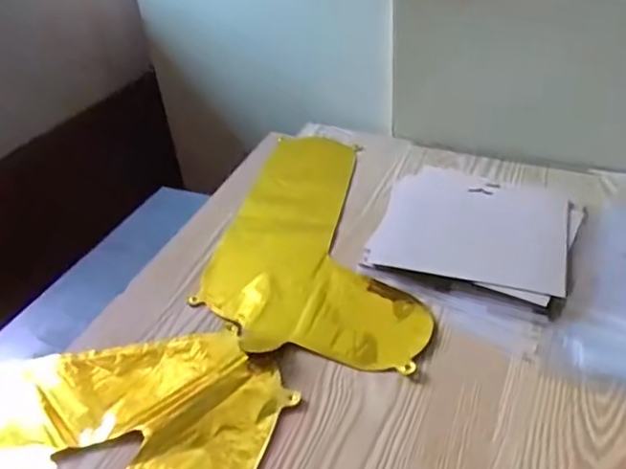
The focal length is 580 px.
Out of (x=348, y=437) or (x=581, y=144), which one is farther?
(x=581, y=144)

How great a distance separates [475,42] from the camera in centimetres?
73.2

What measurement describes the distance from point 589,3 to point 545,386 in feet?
1.47

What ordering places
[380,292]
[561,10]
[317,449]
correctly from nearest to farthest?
[317,449]
[380,292]
[561,10]

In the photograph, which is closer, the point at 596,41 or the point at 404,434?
the point at 404,434

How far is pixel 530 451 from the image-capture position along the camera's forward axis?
17.81 inches

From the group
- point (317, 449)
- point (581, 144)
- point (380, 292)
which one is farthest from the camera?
point (581, 144)

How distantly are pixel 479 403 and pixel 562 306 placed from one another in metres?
0.14

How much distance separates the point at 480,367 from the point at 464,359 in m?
0.01

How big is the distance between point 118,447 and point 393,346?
0.25m

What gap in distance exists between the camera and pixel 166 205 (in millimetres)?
886

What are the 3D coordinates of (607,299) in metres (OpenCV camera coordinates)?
(0.290, 0.064, 0.571)

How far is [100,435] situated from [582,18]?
26.65 inches

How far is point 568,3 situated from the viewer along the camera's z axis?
67.4 cm

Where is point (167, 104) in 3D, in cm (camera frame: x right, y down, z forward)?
(-28.7, -25.5, 114.3)

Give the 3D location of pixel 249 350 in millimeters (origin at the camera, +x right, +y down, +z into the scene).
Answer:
(-58, 107, 534)

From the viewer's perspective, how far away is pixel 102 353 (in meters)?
0.55

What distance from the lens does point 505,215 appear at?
2.158ft

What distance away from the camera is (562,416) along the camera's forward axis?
1.551 ft

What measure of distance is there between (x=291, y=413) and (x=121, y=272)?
0.34 m

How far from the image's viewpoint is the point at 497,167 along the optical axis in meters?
0.78

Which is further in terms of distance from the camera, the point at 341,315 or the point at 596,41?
the point at 596,41

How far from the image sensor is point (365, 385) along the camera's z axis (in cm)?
51.5
